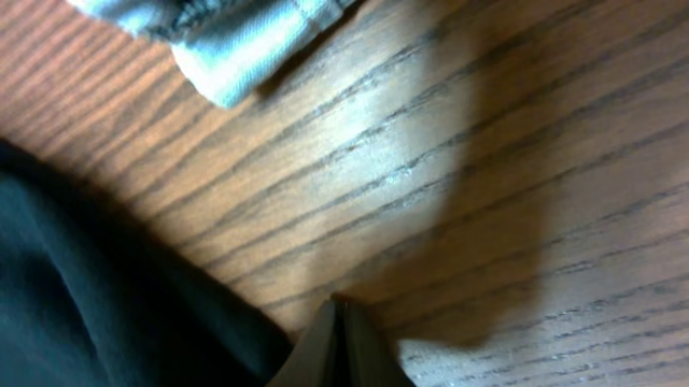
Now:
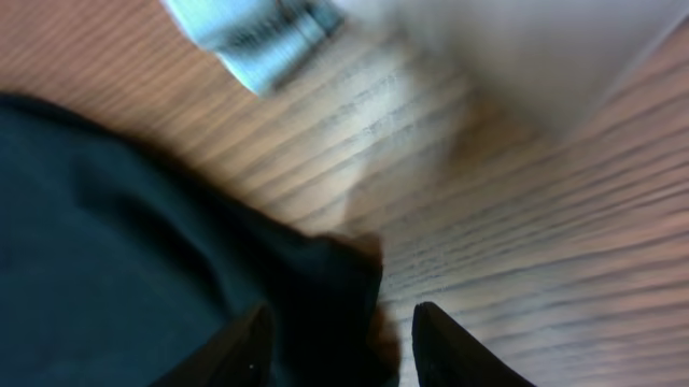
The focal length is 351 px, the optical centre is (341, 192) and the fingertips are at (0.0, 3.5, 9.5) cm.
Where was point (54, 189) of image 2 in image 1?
out of view
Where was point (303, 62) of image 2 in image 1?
[300, 58]
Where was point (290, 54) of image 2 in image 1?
[280, 44]
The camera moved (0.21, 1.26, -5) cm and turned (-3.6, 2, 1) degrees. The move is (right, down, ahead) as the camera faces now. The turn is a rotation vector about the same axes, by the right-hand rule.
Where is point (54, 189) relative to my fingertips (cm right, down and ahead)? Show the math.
Same point in image 1: out of view, so can't triangulate
Depth by eye ≈ 17.0 cm
Right of the camera ≈ -14.1 cm
Down from the camera ≈ -0.1 cm
From the fingertips = (right, down, depth) - fingertips = (-14.1, -0.1, 17.0) - (0.0, 3.5, 9.5) = (-14.1, -3.6, 7.5) cm
Between the fingers? no
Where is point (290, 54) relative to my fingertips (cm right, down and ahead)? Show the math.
Same point in image 1: (280, 44)
Lens distortion: small
Without the rotation = (280, 44) rotated by (3.6, -2, -1) degrees = (262, 17)
Shift in y = 17 - 54 = -37 px
Pixels from centre = 17 - 192 = -175 px
Depth = (focal length * move down - pixels from centre * move ahead) / shift = (351 * 1.26 - (-175) * (-5)) / (-37) = (442.26 - 875) / (-37) = -432.74 / (-37) = 11.7 cm
Right of the camera = (x - centre x) * depth / focal length = (290 - 341) * 11.7 / 351 = -1.7 cm
Down from the camera = (y - centre y) * depth / focal length = (54 - 192) * 11.7 / 351 = -4.6 cm
From the fingertips = (right, down, depth) - fingertips = (-1.7, -4.6, 11.7) - (0.0, 3.5, 9.5) = (-1.7, -8.1, 2.2) cm
Between the fingers? no
